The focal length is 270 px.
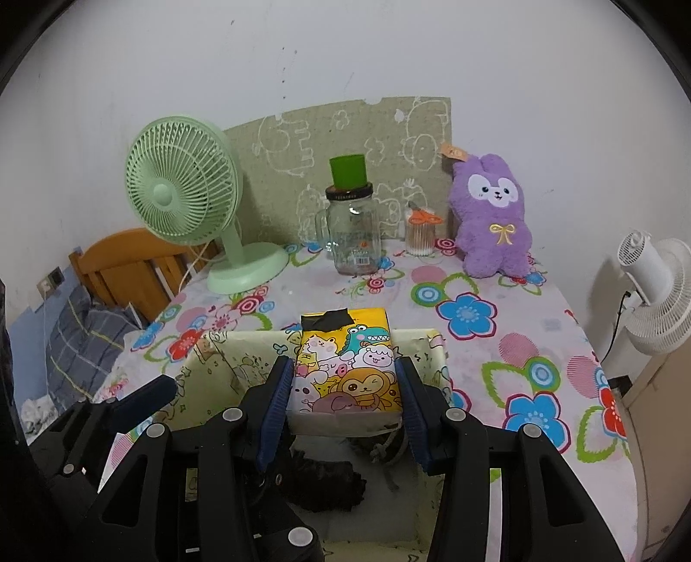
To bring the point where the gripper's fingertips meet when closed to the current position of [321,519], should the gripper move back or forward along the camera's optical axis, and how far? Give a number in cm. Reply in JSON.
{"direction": "forward", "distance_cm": 1.9}

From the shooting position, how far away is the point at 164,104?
0.393m

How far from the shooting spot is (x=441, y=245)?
0.477 m

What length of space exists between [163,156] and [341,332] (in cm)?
34.1

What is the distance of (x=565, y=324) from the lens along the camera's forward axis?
267 mm

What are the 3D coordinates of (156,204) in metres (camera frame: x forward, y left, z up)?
(0.301, 0.272, 0.134)

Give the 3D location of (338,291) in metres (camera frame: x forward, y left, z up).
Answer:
(0.404, 0.008, 0.008)

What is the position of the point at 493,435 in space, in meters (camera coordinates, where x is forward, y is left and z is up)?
(0.067, -0.048, -0.044)

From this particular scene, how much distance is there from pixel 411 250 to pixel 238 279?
313mm

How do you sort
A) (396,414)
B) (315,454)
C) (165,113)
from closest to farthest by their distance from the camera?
(396,414)
(315,454)
(165,113)

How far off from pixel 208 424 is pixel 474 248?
0.401 metres

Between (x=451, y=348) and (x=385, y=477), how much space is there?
16.3 centimetres

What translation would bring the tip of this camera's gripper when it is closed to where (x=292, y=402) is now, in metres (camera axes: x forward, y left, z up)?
(-0.027, 0.022, -0.007)

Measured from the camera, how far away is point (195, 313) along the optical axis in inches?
16.24

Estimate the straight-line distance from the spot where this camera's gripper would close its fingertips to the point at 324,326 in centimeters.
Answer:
2.8

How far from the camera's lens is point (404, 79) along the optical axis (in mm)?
340

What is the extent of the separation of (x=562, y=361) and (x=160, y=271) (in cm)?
98.1

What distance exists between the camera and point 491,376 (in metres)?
0.239

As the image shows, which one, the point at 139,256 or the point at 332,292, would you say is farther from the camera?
the point at 139,256

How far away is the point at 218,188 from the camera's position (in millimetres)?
313

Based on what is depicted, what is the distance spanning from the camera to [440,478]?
105mm

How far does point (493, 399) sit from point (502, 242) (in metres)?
0.239

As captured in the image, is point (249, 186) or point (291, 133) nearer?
point (291, 133)

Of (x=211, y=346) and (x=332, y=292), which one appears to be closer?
(x=211, y=346)

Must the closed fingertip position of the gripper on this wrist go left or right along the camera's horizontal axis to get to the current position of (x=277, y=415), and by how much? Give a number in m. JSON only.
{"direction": "left", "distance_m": 0.024}

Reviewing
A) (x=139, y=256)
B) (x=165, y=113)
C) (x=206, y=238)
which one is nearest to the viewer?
(x=206, y=238)

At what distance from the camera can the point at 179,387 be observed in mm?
166
